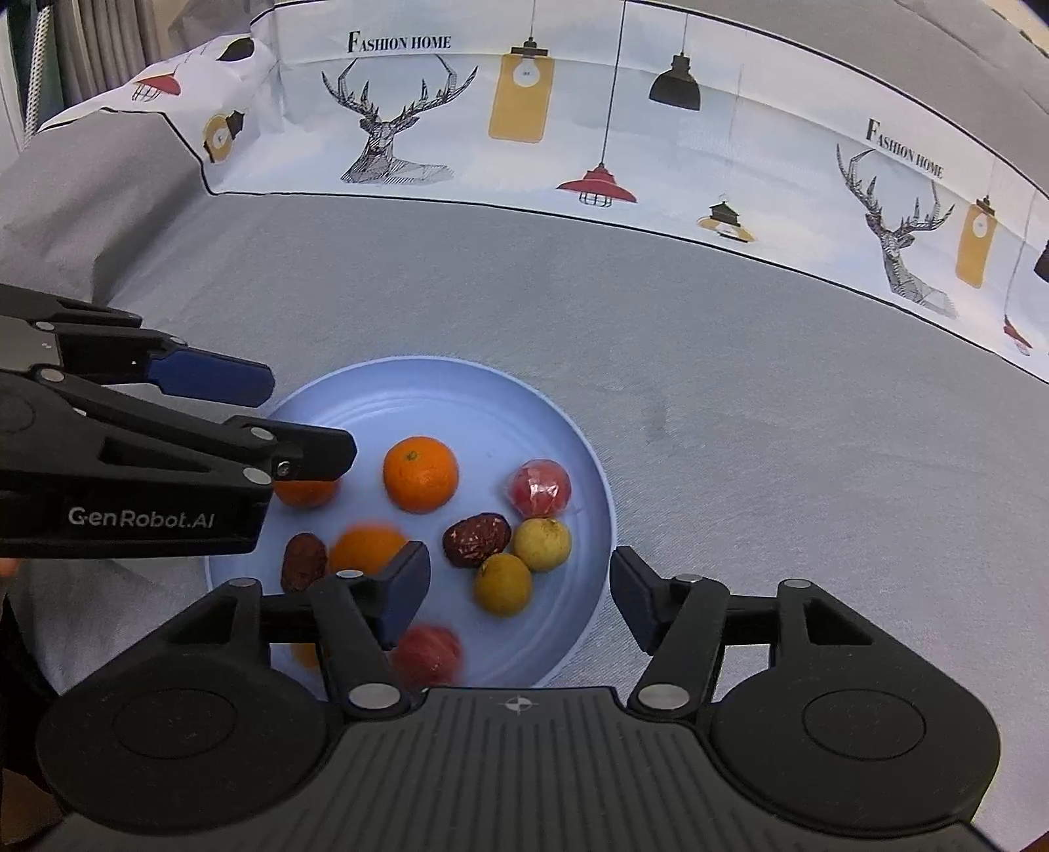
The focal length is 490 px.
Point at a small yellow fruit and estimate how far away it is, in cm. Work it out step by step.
Pixel: (541, 542)
Endpoints: (522, 523), (563, 562)
Span in pixels = sqrt((563 - 522)**2 + (562 - 523)**2) = 57 px
Real span ~ 2.6 cm
Distance = focal length * real span / span in pixels = 490 * 2.6 / 57 = 22.4 cm
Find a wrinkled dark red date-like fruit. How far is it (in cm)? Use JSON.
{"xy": [303, 566], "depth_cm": 20.4}
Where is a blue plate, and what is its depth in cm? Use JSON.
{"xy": [497, 424], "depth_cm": 27.2}
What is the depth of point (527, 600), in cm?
20.7
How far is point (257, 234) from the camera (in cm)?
39.5
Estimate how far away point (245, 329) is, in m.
0.32
